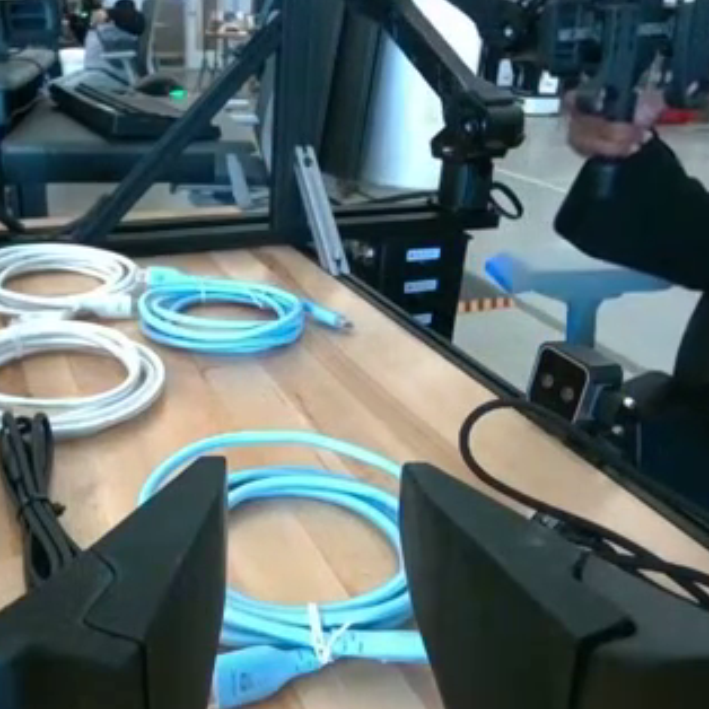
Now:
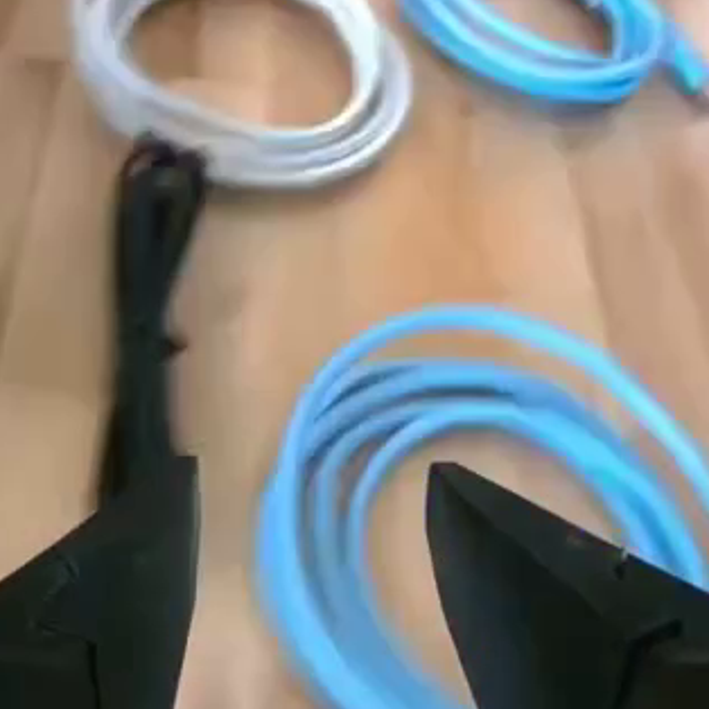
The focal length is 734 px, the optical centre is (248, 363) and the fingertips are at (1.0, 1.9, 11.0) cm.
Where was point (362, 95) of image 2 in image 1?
[134, 372]
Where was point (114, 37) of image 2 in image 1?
out of view
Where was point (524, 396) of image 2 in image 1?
[286, 473]
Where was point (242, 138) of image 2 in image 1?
[68, 409]
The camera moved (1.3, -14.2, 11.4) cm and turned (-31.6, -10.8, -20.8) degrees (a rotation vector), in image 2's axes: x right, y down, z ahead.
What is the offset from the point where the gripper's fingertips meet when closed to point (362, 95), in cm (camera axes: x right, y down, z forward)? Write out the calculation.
Match in image 1: (134, 372)
Lens distortion: small
With the camera's turn undone = (134, 372) rotated by (31.6, 10.8, 20.8) degrees = (354, -89)
Disparity in y = -89 - 95 = -184 px
Pixels from centre = -89 - 363 = -452 px
Depth = (focal length × move down - pixels from centre × move ahead) / disparity = (734 × (-14.2) - (-452) × 11.4) / (-184) = (-10422.8 - (-5152.8)) / (-184) = -5270 / (-184) = 28.6 cm
Right of the camera = (x - centre x) × depth / focal length = (362 - 248) × 28.6 / 734 = 4.4 cm
Down from the camera = (y - centre y) × depth / focal length = (95 - 363) × 28.6 / 734 = -10.4 cm
Offset = (right, down, depth) - fingertips = (4.4, -10.4, 28.6) - (1.0, 1.9, 11.0) = (3.4, -12.3, 17.6) cm
Between the fingers? no
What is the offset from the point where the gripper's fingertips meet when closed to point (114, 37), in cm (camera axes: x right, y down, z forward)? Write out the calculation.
Match in image 1: out of view, so can't triangulate
Depth by eye ≈ 29.0 cm
Right of the camera = (x - centre x) × depth / focal length = (114 - 248) × 29.0 / 734 = -5.3 cm
Down from the camera = (y - centre y) × depth / focal length = (37 - 363) × 29.0 / 734 = -12.9 cm
Offset = (right, down, depth) - fingertips = (-5.3, -12.9, 29.0) - (1.0, 1.9, 11.0) = (-6.3, -14.8, 18.0) cm
Between the fingers? no
